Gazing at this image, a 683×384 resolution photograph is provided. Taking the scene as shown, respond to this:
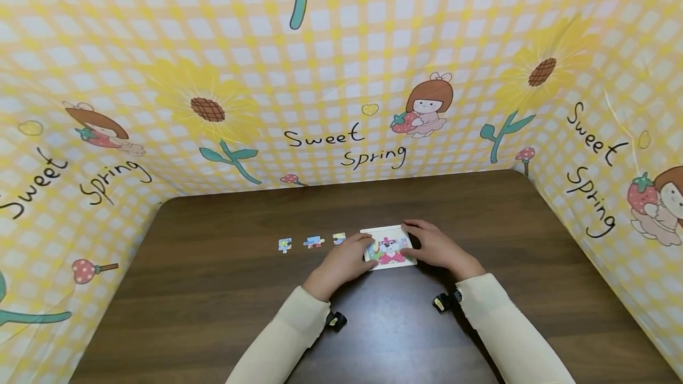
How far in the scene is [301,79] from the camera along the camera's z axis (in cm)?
41.7

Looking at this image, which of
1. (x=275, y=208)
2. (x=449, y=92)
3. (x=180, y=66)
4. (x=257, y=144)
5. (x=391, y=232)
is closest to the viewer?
(x=180, y=66)

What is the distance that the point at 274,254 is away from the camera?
1.934 feet

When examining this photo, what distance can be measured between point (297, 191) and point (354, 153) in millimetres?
236

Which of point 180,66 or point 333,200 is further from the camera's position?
point 333,200

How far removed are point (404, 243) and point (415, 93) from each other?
1.150 feet

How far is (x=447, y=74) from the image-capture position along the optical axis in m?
0.459

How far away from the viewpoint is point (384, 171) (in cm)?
68.5

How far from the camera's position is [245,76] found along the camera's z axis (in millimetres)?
406

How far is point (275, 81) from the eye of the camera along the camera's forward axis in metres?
0.416

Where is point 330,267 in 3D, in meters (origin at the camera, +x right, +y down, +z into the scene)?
(-0.039, 0.150, 0.465)

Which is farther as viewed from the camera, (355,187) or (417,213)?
(355,187)

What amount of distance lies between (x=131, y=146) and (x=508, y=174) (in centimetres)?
92.0

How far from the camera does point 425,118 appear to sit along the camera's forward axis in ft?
1.772

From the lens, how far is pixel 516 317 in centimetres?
39.9

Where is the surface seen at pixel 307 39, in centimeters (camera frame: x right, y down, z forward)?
(-6.2, -23.9, 36.6)

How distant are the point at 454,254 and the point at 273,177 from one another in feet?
1.542

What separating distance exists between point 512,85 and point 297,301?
0.589 metres

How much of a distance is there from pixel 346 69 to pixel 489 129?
1.229 ft

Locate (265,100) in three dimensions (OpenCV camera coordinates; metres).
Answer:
(-0.148, -0.175, 0.444)

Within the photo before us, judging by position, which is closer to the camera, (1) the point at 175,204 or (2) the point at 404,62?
(2) the point at 404,62

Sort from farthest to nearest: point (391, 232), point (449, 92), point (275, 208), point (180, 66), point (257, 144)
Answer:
point (275, 208) → point (391, 232) → point (257, 144) → point (449, 92) → point (180, 66)

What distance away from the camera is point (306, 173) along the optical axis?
2.163 feet
